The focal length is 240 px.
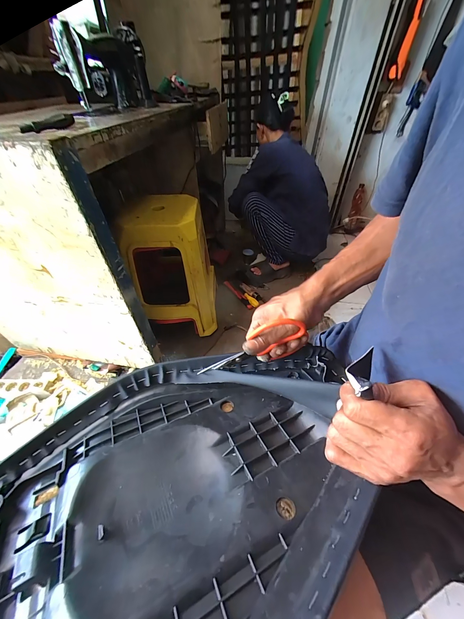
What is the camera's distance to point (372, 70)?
1.276m

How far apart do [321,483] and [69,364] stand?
0.960m

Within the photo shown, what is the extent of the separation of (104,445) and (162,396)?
92 mm

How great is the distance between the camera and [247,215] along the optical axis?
113.4cm

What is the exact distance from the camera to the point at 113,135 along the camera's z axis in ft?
1.712

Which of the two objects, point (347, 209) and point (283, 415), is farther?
point (347, 209)

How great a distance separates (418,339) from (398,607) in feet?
1.002

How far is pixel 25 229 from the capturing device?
504 mm

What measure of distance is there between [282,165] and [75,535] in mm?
1263

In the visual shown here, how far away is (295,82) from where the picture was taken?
165.4cm

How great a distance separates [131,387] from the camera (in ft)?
1.197

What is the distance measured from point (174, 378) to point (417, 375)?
0.310 m

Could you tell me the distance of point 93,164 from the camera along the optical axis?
1.637ft

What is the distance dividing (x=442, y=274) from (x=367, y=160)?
1758 mm

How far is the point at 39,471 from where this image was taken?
0.311m

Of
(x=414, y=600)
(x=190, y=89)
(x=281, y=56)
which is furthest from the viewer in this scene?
(x=281, y=56)

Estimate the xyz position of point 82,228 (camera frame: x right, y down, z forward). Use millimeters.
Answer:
(-295, -160, 475)

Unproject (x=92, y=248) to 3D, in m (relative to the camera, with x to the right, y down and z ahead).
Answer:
(-0.293, -0.128, 0.506)

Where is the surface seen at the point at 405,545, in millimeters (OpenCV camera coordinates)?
(211, 286, 291)

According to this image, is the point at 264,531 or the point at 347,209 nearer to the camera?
the point at 264,531

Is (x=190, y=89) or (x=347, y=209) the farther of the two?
(x=347, y=209)

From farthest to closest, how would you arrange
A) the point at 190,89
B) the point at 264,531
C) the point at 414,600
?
the point at 190,89
the point at 414,600
the point at 264,531

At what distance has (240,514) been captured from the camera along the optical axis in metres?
0.248
